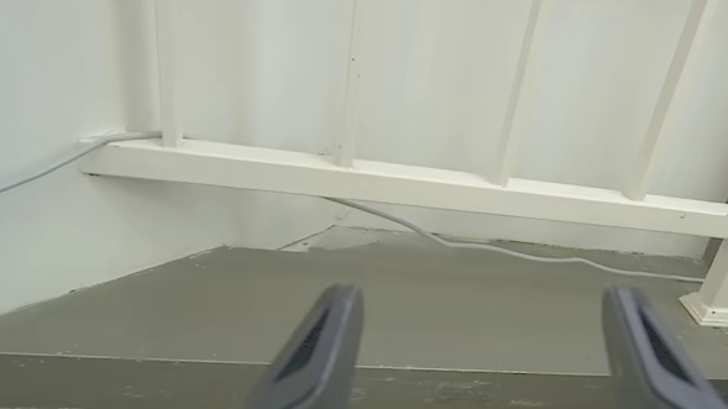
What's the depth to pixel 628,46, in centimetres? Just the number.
88

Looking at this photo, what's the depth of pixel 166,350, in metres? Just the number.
0.72

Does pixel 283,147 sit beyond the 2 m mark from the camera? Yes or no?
no

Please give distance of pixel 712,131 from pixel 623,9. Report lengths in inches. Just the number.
12

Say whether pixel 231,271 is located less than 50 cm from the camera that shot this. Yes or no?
no

